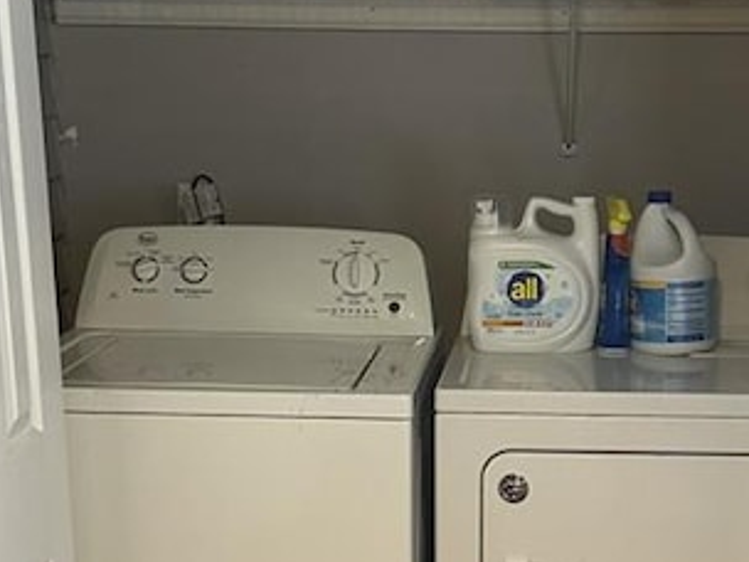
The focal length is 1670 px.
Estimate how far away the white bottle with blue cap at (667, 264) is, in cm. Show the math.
Opposite edges: (667, 193), (666, 355)
Actual size ~ 26.8 cm
Size in the image = sqrt((667 - 666)**2 + (355 - 193)**2) = 162 px
Distance from the camera = focal length * actual size / size in the image = 1670 * 26.8 / 162 = 276.3 cm
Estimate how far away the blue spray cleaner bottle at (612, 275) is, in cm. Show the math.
Opposite edges: (617, 197), (613, 352)
Actual size ~ 26.3 cm
Size in the image = sqrt((617 - 613)**2 + (352 - 197)**2) = 155 px
Distance from the camera = focal length * actual size / size in the image = 1670 * 26.3 / 155 = 283.4 cm
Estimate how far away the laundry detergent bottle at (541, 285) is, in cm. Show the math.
Opposite edges: (532, 197), (531, 354)
Actual size ~ 26.0 cm
Size in the image = sqrt((532 - 531)**2 + (354 - 197)**2) = 157 px
Distance from the camera = focal length * actual size / size in the image = 1670 * 26.0 / 157 = 276.6 cm
